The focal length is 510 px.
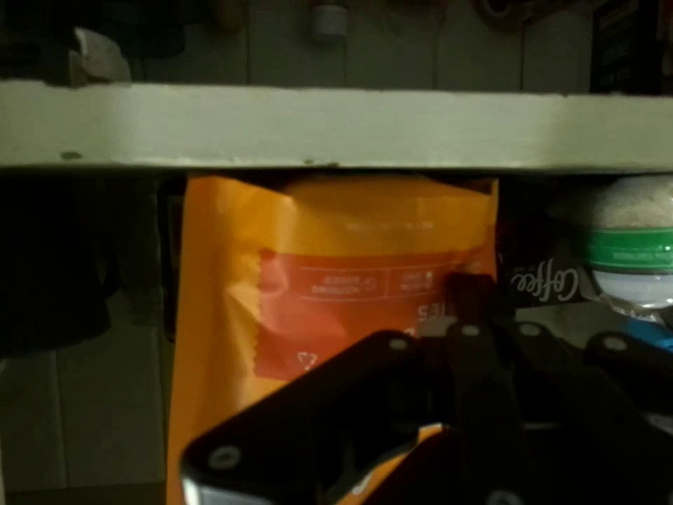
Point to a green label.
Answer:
[654,248]

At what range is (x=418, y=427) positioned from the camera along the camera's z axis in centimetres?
12.4

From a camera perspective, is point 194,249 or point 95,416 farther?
point 95,416

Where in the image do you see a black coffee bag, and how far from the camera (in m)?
[542,280], 0.343 m

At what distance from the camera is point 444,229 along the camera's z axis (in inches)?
6.25

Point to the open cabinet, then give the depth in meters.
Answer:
(370,130), 0.150 meters

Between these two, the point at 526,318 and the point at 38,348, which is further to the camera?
the point at 526,318

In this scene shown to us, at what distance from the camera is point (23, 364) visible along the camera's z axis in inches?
17.82

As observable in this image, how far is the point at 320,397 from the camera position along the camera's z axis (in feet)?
0.329

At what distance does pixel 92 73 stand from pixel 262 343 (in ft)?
0.296

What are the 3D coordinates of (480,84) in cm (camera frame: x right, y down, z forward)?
(13.2, -15.4, 46.3)

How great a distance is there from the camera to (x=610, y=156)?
159 millimetres

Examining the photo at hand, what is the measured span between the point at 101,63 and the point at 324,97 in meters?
0.062

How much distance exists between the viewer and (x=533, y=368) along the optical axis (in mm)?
107

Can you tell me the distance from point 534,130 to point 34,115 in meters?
0.140

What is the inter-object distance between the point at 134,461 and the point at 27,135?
0.404m

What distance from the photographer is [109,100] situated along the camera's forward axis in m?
0.142

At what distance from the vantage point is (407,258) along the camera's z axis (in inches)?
6.16

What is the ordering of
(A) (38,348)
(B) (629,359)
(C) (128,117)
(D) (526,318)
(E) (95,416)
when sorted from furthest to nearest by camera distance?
(E) (95,416), (D) (526,318), (A) (38,348), (C) (128,117), (B) (629,359)

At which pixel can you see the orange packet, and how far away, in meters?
[335,294], 0.156 meters

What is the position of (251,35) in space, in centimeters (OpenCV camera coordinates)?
(-7.1, -18.4, 44.3)
